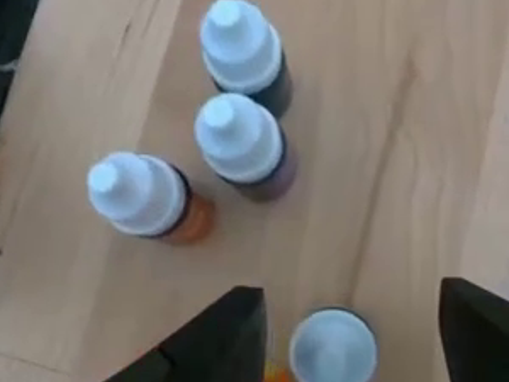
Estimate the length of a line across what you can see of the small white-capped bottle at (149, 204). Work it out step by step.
Real size ≈ 1.8 cm
Endpoints: (143, 237), (159, 159)
Size in the image = sqrt((159 - 143)^2 + (237 - 159)^2) = 80 px
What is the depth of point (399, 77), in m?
0.151
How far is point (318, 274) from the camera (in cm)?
14.6
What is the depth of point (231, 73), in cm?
11.8
